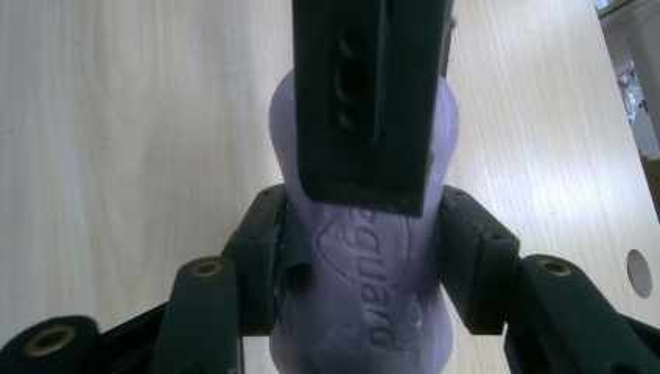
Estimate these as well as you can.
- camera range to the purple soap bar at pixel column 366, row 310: 7.3 cm
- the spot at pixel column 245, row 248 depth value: 6.8 cm
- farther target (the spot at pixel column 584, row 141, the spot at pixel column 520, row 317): the spot at pixel column 584, row 141
